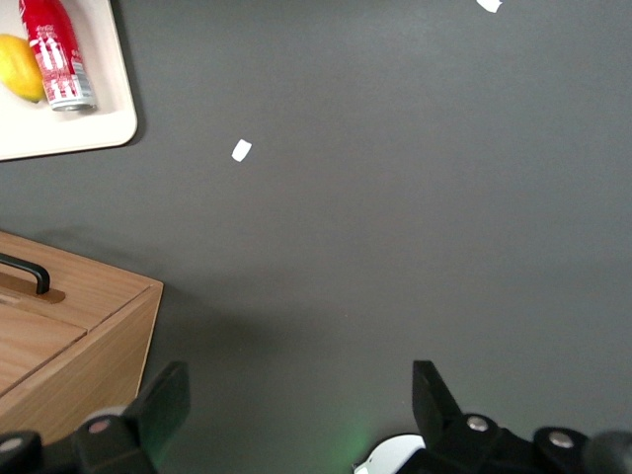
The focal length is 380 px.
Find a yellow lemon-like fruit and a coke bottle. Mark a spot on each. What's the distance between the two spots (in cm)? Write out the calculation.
Yellow lemon-like fruit: pixel (20, 66), depth ≈ 47.3 cm
Coke bottle: pixel (55, 51), depth ≈ 46.6 cm
Offset in the image plane ≈ 5.2 cm
Depth offset = 47.3 − 46.6 = 0.7 cm
Total distance = √(offset in the image plane² + depth offset²) = √(5.2² + 0.7²) = 5.2 cm
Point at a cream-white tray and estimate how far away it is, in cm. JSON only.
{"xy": [68, 134], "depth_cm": 53.1}
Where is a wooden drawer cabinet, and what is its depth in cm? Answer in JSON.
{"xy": [60, 335], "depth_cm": 40.4}
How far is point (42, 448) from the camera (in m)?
0.096
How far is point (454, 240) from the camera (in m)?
0.558
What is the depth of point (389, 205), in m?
0.548
